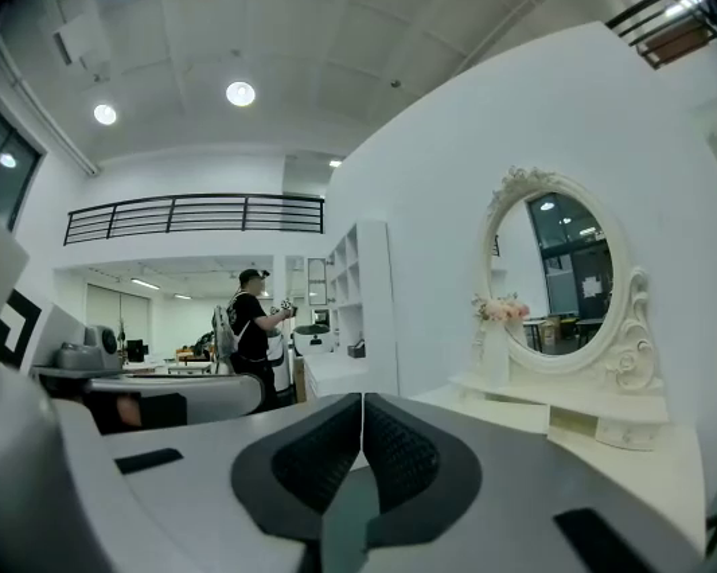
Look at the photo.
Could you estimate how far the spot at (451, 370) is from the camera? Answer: 3.0 ft
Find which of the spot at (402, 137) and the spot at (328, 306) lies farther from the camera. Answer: the spot at (328, 306)
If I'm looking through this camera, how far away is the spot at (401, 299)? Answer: 4.6 ft
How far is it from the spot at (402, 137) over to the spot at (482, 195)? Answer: 3.2 ft
